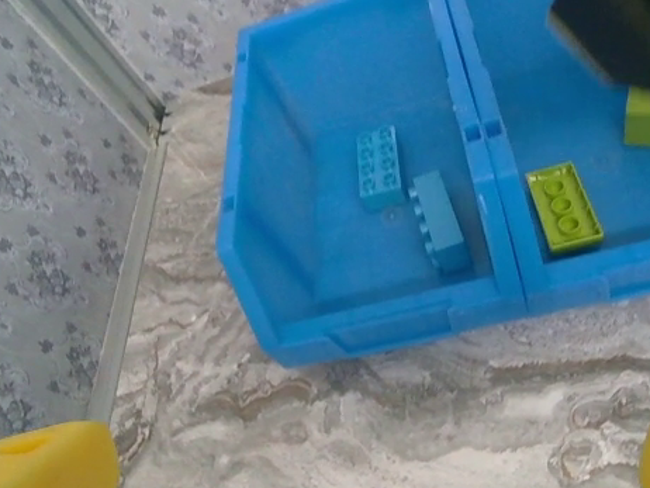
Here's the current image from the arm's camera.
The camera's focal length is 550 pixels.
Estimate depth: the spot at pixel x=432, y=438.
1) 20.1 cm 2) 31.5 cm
2) 31.5 cm
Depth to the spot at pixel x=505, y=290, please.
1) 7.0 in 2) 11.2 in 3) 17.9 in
2) 11.2 in
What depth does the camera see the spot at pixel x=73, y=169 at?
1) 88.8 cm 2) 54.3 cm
2) 54.3 cm
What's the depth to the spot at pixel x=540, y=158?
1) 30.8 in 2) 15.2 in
2) 15.2 in
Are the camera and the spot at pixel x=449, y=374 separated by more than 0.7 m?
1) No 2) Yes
1) No
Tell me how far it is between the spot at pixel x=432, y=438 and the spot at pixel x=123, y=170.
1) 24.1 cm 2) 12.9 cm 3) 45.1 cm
3) 45.1 cm
